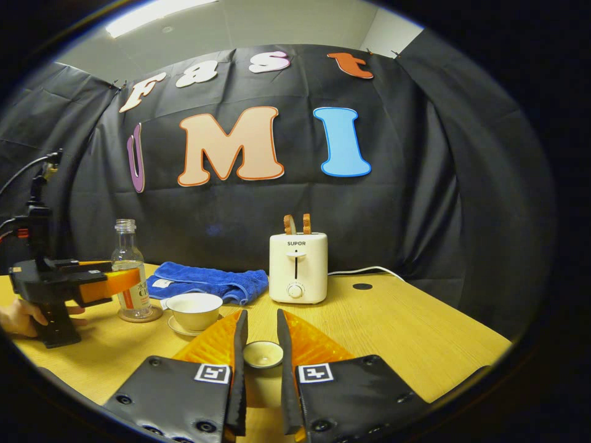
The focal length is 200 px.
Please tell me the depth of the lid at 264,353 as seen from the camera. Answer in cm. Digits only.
9.5
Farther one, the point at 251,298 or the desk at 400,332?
point at 251,298
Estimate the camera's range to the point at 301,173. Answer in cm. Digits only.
60.9
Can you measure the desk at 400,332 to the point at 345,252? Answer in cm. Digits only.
39.5
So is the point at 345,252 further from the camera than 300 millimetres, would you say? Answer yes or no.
yes
